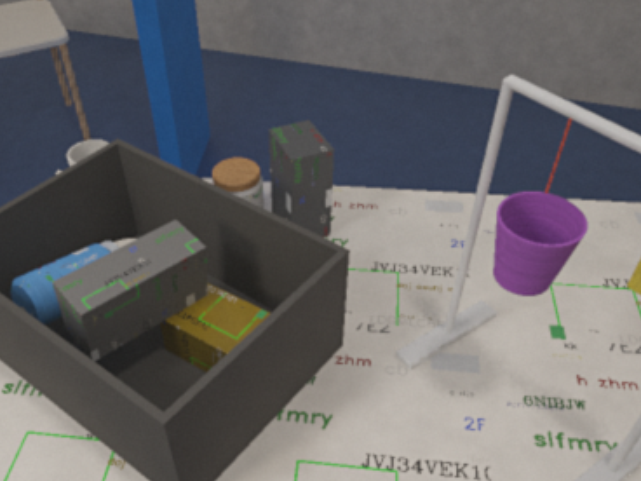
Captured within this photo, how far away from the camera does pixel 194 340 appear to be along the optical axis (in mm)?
795

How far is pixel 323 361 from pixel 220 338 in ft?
0.461

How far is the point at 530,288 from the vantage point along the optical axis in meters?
0.652

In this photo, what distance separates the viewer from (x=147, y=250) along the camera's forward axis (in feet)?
2.515

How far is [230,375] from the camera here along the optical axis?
2.110 feet

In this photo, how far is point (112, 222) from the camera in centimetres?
97.5

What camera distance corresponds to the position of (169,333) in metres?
0.820

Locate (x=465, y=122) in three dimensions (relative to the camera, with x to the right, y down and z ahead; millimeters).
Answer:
(602, -485, 2836)

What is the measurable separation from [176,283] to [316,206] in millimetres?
288

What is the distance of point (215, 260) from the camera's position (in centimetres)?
93.4

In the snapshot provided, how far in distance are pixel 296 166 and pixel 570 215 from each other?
39.7cm

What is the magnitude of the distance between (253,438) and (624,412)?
0.449 m

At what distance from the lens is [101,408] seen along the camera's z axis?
0.668 meters

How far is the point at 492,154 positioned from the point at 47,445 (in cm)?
60.1

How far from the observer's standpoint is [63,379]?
69.6 cm

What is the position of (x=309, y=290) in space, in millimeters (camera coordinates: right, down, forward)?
(-13, 54, 714)

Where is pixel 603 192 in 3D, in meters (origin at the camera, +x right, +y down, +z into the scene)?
(1.023, -0.168, 2.479)
